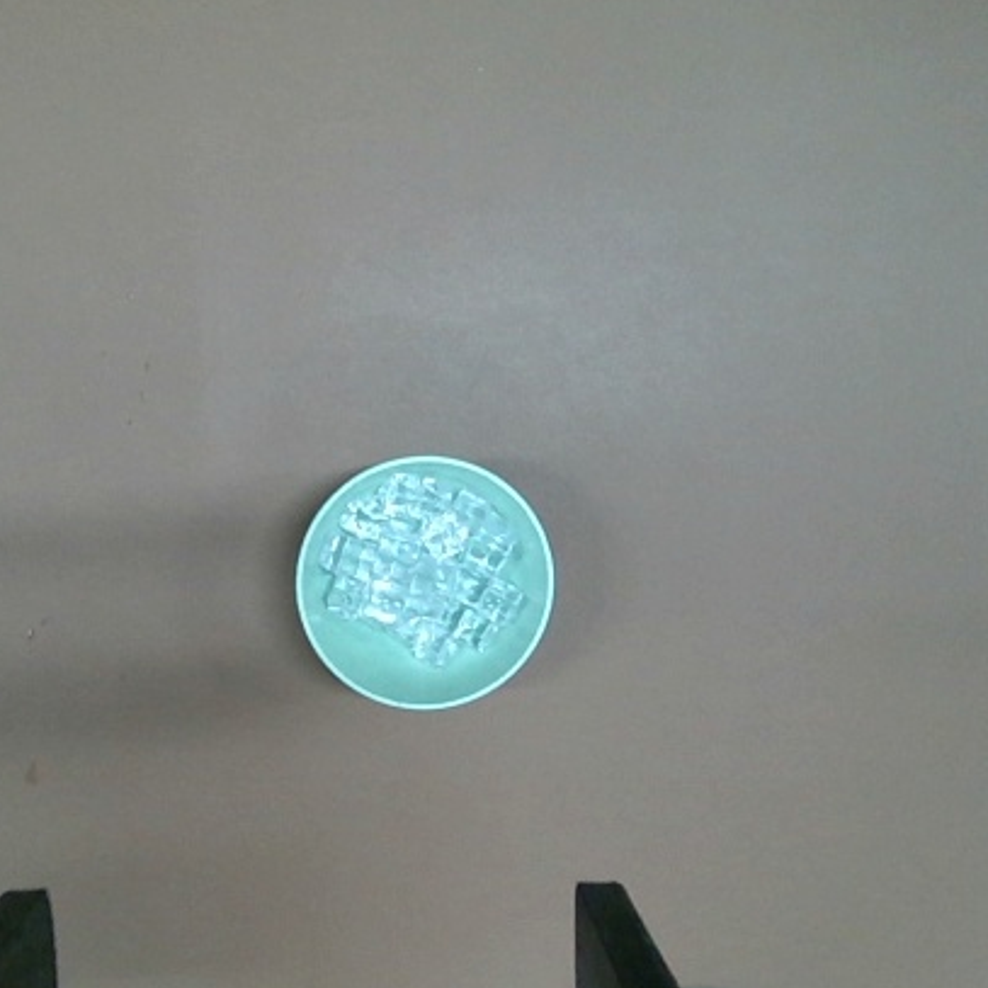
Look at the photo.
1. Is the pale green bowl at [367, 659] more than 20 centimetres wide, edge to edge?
No.
